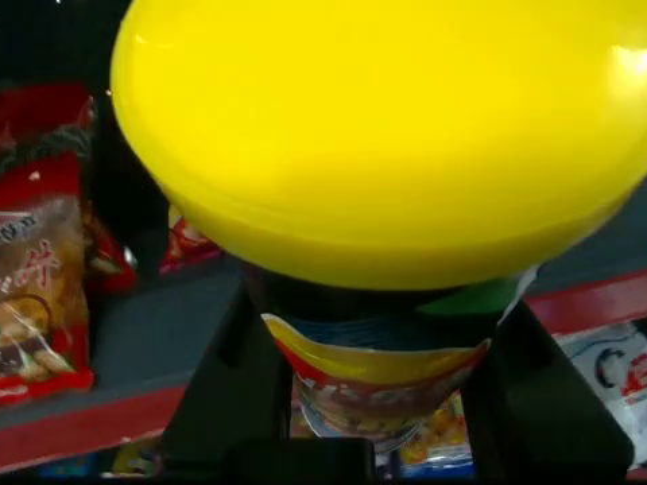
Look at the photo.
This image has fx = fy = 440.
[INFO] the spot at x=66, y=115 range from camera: 0.541 meters.
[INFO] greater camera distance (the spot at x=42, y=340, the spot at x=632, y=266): The spot at x=42, y=340.
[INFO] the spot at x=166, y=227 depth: 0.593 meters.
